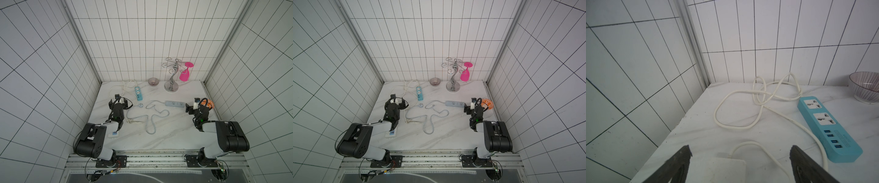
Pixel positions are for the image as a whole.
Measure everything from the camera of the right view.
Counting only the direction the gripper points, the white strip at (x=728, y=168) is ahead of the jaw tips by 2 inches.
In the wrist camera frame, the gripper points at the white strip at (x=728, y=168) by going down.
The side of the gripper that the white strip at (x=728, y=168) is on is the left.
